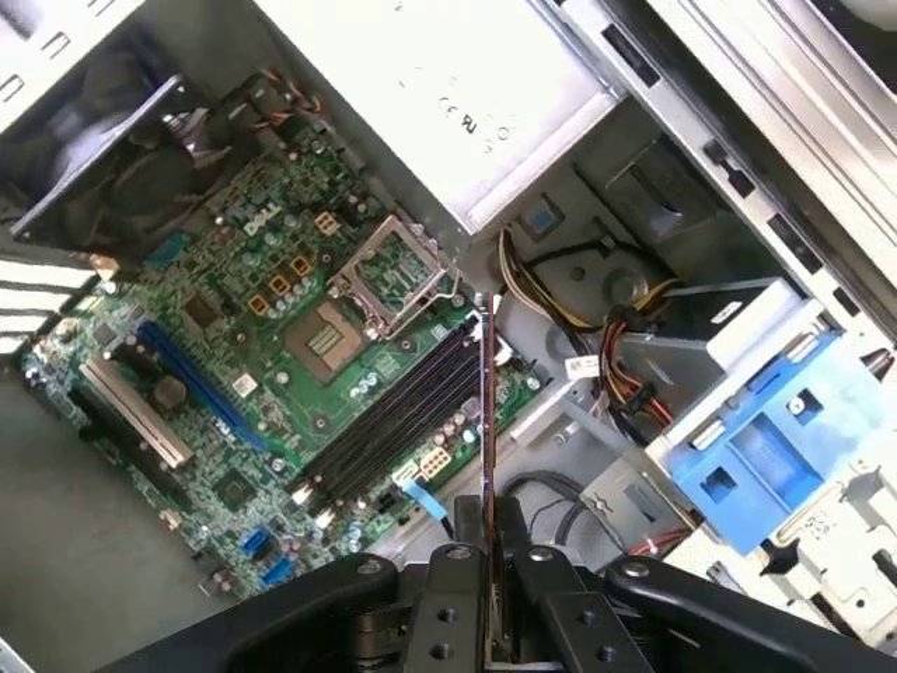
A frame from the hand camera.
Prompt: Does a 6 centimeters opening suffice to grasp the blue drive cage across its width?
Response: yes

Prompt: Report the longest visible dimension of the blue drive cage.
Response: 8.1 centimeters

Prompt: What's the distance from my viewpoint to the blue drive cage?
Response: 21.2 centimeters

